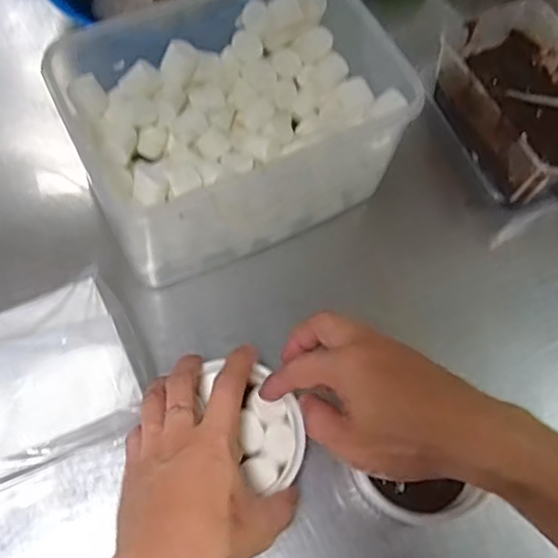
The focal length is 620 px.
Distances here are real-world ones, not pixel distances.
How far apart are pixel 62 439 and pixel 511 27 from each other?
0.546 meters

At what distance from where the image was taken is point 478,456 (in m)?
0.314

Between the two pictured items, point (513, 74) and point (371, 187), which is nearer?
point (371, 187)

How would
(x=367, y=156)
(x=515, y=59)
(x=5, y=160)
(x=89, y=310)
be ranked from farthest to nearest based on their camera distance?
(x=515, y=59) → (x=5, y=160) → (x=367, y=156) → (x=89, y=310)

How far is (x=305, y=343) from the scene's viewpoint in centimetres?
40.9

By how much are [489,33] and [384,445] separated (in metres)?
0.469

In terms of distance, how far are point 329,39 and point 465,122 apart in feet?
0.492

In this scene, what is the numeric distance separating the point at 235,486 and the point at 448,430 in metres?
0.122

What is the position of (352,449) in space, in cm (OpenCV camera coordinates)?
(4.0, 9.3, 33.9)

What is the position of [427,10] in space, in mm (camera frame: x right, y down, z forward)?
(161, -292, 685)

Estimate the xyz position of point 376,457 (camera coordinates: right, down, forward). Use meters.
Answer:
(0.052, 0.095, 0.332)

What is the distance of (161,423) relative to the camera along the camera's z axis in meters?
0.377

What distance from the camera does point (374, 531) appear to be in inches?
17.40

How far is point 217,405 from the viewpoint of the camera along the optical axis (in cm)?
37.2

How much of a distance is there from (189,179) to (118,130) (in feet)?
0.229

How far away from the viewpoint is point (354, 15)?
50.4 cm

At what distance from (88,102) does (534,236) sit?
1.324 ft

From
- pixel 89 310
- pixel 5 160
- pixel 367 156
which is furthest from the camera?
pixel 5 160

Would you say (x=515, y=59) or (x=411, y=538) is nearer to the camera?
(x=411, y=538)

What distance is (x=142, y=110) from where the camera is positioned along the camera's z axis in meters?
0.500

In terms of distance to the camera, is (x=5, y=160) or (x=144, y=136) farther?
(x=5, y=160)

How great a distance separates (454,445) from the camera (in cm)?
31.7

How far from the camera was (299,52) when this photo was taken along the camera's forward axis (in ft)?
1.761
